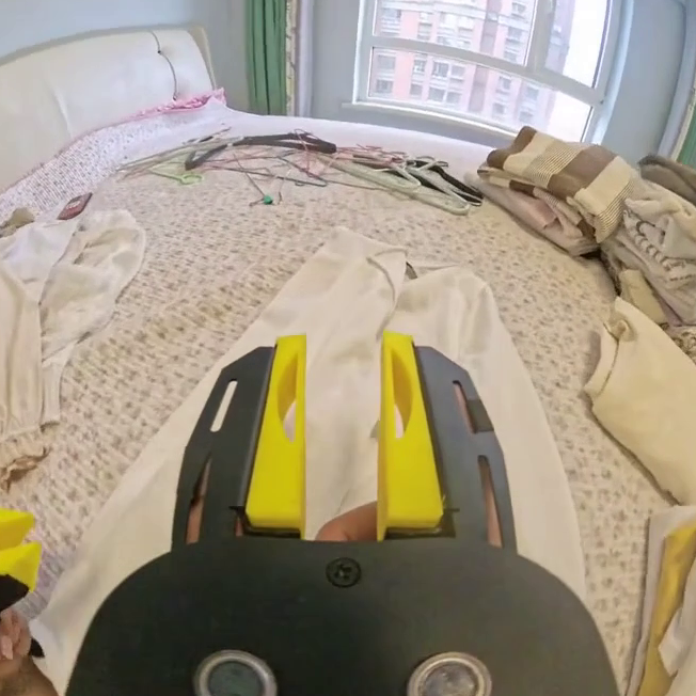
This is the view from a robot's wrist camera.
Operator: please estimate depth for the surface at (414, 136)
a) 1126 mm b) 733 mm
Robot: a)
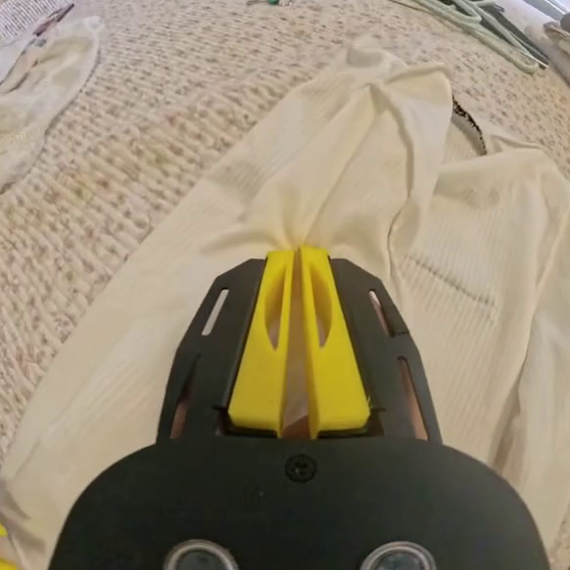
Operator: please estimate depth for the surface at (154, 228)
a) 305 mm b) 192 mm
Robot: b)
